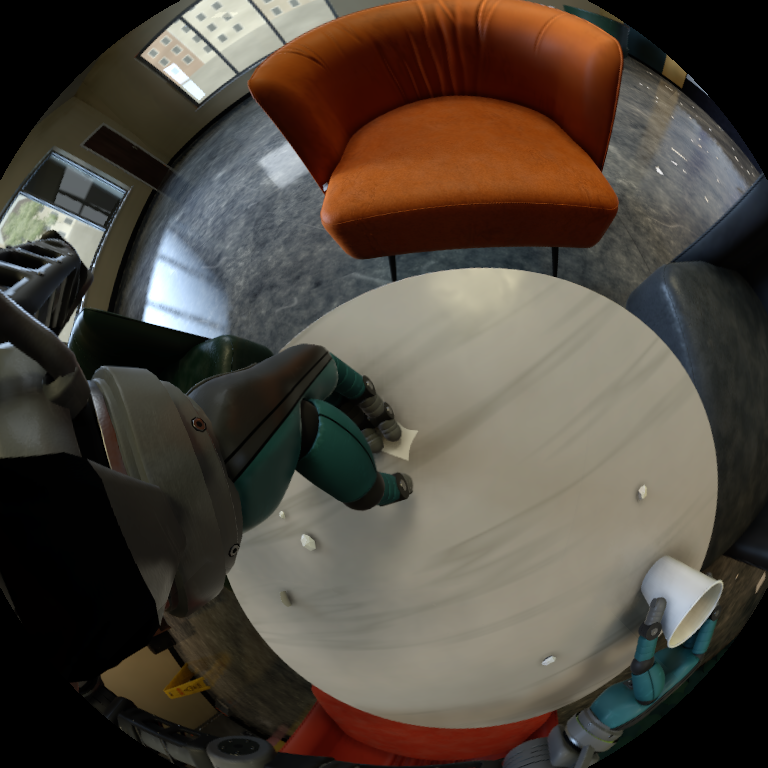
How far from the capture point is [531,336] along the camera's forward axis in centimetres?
17.5

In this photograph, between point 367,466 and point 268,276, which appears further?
point 268,276

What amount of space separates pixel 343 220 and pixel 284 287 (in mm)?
601

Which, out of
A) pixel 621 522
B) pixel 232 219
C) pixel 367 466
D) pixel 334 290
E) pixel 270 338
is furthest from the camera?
pixel 232 219

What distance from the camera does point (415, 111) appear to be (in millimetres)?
425

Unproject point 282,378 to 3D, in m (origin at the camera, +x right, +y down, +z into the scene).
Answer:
(-0.034, -0.002, 0.084)

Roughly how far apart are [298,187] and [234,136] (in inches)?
87.79

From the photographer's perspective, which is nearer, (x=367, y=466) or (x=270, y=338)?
(x=367, y=466)

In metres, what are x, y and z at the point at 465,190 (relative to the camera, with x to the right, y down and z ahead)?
(0.150, -0.356, 0.374)

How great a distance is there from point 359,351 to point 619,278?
37.28 inches

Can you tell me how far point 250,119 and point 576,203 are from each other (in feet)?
11.922

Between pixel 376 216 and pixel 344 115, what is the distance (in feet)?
1.241

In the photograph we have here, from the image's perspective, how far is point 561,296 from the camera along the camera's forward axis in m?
0.169

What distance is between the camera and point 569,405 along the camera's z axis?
0.527 feet

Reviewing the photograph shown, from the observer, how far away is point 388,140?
432 millimetres

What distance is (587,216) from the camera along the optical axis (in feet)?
1.085

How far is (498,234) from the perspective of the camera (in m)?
0.454

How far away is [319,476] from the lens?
0.297 feet

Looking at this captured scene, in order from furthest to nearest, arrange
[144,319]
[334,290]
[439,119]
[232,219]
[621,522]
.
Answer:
1. [144,319]
2. [232,219]
3. [334,290]
4. [439,119]
5. [621,522]

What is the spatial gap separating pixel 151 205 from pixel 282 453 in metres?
5.342

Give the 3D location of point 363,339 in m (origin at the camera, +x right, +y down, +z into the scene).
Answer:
(-0.017, -0.037, 0.216)

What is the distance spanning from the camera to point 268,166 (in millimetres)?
1197

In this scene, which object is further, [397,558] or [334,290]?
[334,290]
